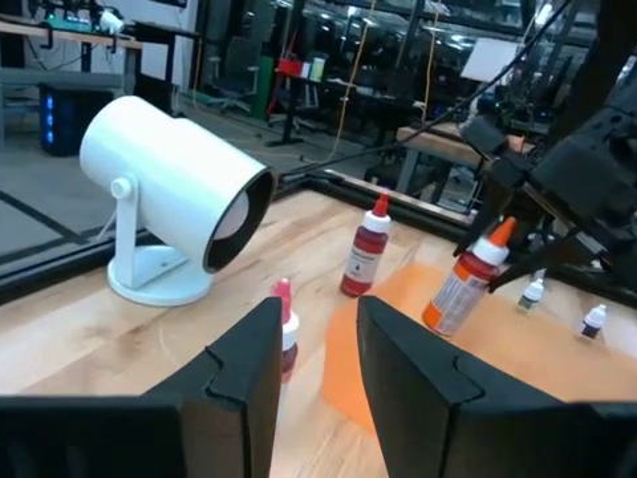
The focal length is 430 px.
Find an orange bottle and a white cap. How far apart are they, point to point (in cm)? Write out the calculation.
Orange bottle: pixel (481, 260), depth ≈ 36.4 cm
White cap: pixel (534, 292), depth ≈ 53.1 cm
Offset in the image plane ≈ 15.1 cm
Depth offset = 53.1 - 36.4 = 16.7 cm
Distance = sqrt(offset in the image plane^2 + depth offset^2) = sqrt(15.1^2 + 16.7^2) = 22.5 cm
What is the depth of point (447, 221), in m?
0.771
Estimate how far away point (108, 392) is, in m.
0.298
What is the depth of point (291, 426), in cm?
30.4
